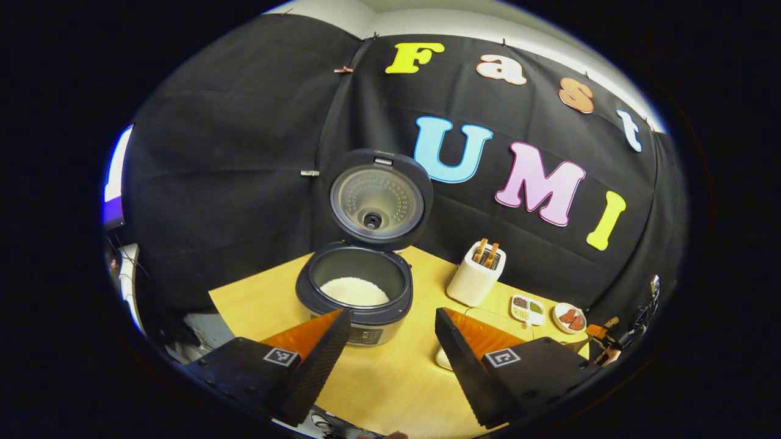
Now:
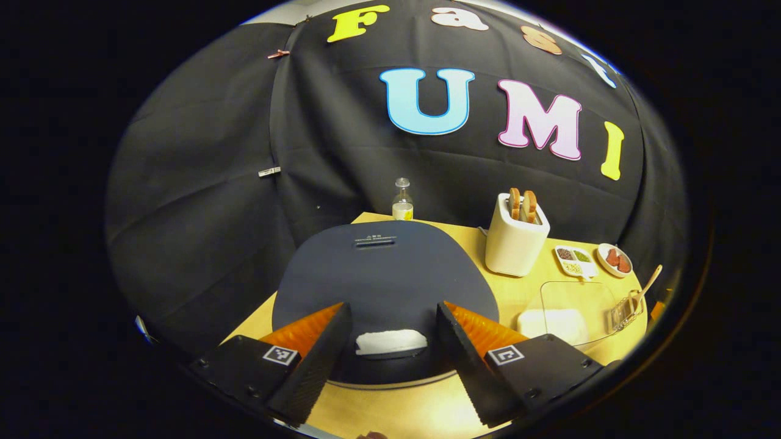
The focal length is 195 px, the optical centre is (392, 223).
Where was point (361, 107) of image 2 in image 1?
[397, 145]
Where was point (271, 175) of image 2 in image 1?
[310, 176]
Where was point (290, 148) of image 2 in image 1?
[331, 159]
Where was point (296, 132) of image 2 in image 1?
[341, 149]
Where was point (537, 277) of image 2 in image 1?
[484, 312]
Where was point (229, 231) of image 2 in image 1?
[261, 209]
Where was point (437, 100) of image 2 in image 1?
[455, 152]
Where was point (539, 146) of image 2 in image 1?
[529, 209]
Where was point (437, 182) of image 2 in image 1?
[435, 219]
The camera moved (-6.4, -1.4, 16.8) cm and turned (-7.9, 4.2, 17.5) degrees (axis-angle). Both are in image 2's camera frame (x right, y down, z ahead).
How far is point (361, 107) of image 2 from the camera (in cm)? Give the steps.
Same point in image 1: (397, 145)
Lens distortion: too large to triangulate
Estimated depth ~ 58.6 cm
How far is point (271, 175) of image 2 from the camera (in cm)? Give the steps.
Same point in image 1: (310, 176)
Lens distortion: too large to triangulate
Estimated depth ~ 71.5 cm
